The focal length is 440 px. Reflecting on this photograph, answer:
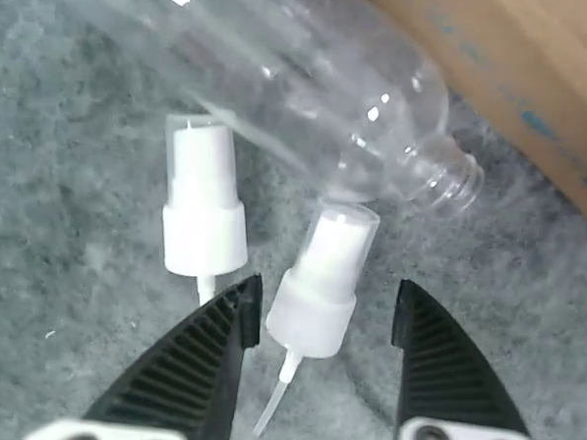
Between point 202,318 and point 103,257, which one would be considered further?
point 103,257

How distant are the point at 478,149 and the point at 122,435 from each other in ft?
0.40

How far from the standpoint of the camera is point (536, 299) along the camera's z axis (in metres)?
0.14

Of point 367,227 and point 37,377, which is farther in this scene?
point 37,377

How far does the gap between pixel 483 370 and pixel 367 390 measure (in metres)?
0.06

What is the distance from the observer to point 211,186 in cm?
12.4

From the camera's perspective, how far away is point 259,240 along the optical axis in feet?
0.47

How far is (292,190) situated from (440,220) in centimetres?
4.8

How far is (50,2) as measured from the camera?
0.13 meters

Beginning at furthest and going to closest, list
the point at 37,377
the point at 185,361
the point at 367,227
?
the point at 37,377 > the point at 367,227 > the point at 185,361

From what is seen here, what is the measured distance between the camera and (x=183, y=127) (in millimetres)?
124

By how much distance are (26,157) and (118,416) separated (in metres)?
0.09

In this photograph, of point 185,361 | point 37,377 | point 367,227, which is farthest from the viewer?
point 37,377

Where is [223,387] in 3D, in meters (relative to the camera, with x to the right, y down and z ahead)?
(-0.015, 0.037, 0.099)

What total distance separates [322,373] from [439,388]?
66 millimetres

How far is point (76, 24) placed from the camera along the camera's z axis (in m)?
0.13

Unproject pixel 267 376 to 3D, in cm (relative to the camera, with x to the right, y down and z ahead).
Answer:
(-0.9, 5.3, 14.9)

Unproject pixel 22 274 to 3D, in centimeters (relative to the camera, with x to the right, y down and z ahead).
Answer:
(-8.7, 1.7, 14.5)

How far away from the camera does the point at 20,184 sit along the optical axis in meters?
0.14

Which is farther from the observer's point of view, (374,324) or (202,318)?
(374,324)

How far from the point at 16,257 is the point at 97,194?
1.33 inches

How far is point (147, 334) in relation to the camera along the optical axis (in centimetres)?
14.7

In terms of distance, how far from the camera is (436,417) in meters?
0.08
